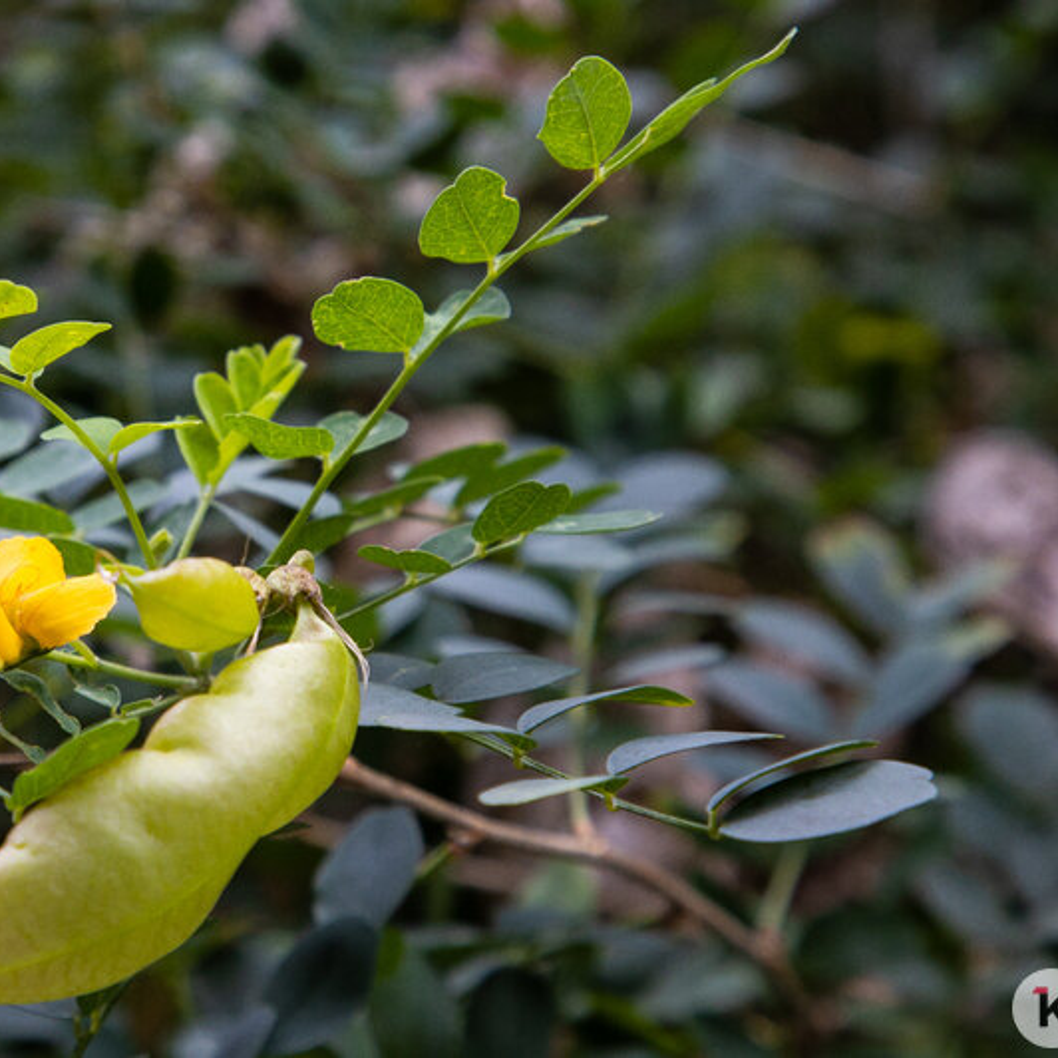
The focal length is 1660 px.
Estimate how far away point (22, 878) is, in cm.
14.0
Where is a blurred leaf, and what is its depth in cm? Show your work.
Pixel: (830, 800)
Edges: (722, 826), (929, 778)
Size in the image = √((929 - 722)² + (826 - 778)²) = 212 px
Physical size ≈ 2.0 cm
Depth = focal length × physical size / size in the image = 1660 × 2.0 / 212 = 15.7 cm
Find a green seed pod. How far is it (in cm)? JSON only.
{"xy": [138, 838], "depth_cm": 14.1}
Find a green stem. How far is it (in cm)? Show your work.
Pixel: (418, 362)
Edges: (267, 561), (597, 172)
Size in the image = √((597 - 267)² + (561 - 172)²) = 510 px
Physical size ≈ 5.1 cm
Depth = focal length × physical size / size in the image = 1660 × 5.1 / 510 = 16.6 cm
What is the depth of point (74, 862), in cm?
14.0
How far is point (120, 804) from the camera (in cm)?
14.2
